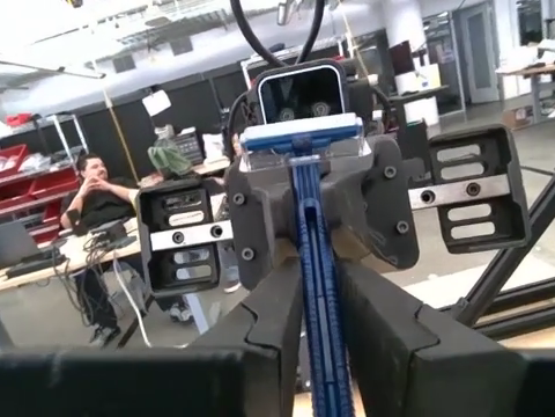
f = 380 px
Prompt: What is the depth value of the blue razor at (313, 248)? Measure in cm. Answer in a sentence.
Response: The camera sees the blue razor at (313, 248) at a depth of 10.2 centimetres.

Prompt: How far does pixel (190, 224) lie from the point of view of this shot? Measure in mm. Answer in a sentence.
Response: Along the camera's viewing axis, pixel (190, 224) is 193 millimetres out.

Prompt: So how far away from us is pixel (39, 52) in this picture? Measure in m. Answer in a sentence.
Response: In camera coordinates, pixel (39, 52) has a depth of 4.196 metres.

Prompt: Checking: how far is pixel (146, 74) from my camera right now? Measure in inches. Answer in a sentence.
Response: The distance from the camera to pixel (146, 74) is 173.8 inches.

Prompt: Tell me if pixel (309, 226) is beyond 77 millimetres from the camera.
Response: Yep

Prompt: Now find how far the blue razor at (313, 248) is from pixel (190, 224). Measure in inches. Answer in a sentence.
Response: Taking depth into account, pixel (190, 224) and the blue razor at (313, 248) are 4.2 inches apart.

